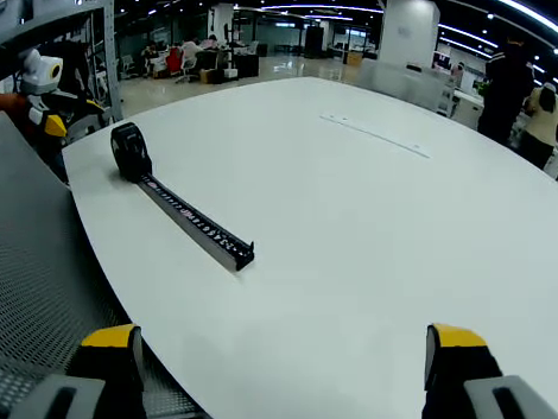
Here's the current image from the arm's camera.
[request] Say the depth of pixel (342, 44). I need it in m.
[reply] 5.508 m.
[request] How far apart, point to point, are pixel (315, 405) and pixel (239, 30) in m?
[reply] 6.978 m.
[request] How far into the scene is pixel (315, 405), counting from the camera in m?
[reply] 0.141 m.
[request] Need depth of pixel (239, 30) from the camera. I need it in m.
[reply] 5.168 m.
[request] From the camera's viewpoint, is pixel (323, 90) closer in than pixel (309, 146)? True or false?
[reply] False.
[request] If I'm looking through this camera, how far away is pixel (152, 197) in m?
[reply] 0.320 m.
[request] Pixel (309, 146) from pixel (323, 90), distance in m?
[reply] 0.588 m.
[request] Could you tell me how far apart pixel (382, 153) and pixel (152, 197) really are in m?
[reply] 0.430 m.
